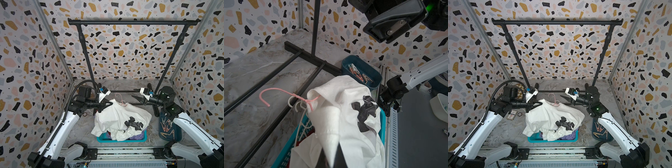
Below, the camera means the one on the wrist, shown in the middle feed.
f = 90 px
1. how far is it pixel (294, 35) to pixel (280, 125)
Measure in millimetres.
Close to 603 mm.
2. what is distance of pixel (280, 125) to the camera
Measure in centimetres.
Approximately 34.1 cm.
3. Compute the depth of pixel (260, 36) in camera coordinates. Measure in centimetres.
The camera is 53.4 cm from pixel (260, 36).
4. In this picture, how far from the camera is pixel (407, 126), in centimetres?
It's roughly 50.6 cm from the lens.
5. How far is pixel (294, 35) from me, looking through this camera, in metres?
I'd estimate 0.694 m.
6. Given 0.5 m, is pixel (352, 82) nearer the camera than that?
Yep
